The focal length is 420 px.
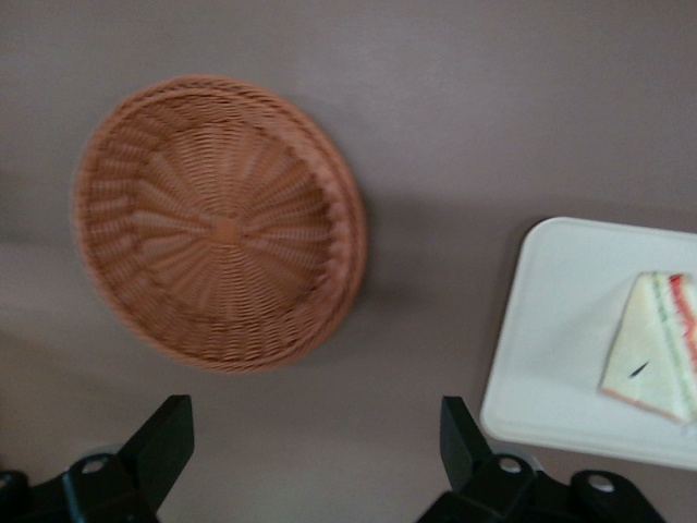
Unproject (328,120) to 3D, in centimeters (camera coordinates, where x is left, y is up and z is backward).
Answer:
(2.3, 14.5, -41.7)

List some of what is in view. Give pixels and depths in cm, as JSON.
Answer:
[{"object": "reddish-brown wicker basket", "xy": [218, 218], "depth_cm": 44.8}, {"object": "sandwich", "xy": [653, 349], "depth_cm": 40.3}, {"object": "cream tray", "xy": [555, 327], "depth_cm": 45.3}]

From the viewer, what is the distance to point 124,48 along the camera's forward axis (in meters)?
0.418

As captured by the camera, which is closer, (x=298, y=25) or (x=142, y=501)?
(x=142, y=501)

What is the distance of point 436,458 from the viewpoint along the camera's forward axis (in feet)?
1.712

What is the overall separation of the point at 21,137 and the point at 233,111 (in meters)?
0.252

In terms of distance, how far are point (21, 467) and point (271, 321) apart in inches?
17.81

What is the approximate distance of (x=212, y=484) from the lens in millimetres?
571

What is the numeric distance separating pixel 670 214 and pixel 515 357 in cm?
20.8

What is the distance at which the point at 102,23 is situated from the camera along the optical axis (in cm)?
41.3

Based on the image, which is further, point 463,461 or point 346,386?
point 346,386

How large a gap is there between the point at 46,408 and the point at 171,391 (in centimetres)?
18.4

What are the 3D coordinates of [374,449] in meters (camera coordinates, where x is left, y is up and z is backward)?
(-0.028, -0.228, -0.527)

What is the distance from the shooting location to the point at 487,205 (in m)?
0.425

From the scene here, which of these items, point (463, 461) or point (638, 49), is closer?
point (463, 461)

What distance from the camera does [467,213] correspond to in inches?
16.93

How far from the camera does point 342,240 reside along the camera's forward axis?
0.419 metres

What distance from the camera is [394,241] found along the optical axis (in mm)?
446
